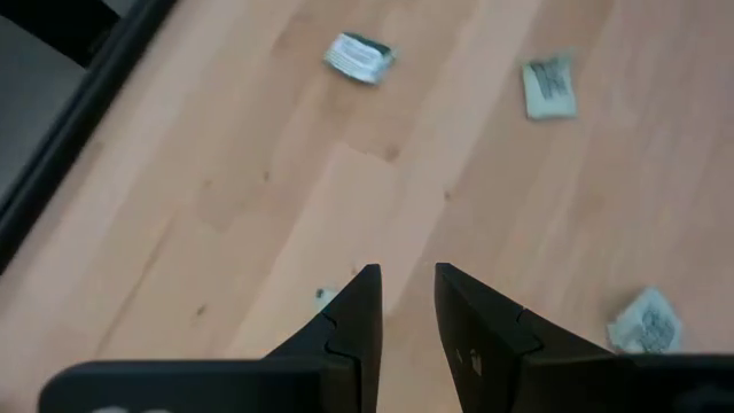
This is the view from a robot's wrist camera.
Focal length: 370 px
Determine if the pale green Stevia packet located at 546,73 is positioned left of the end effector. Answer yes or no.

no

